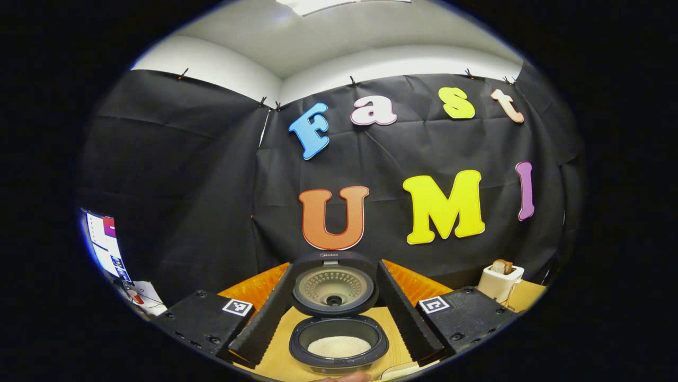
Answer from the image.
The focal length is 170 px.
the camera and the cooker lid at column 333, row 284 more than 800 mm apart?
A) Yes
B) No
B)
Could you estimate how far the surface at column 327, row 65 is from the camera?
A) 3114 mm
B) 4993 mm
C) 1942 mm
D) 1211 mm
D)
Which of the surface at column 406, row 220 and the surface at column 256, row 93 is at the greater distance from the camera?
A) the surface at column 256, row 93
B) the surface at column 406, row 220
A)
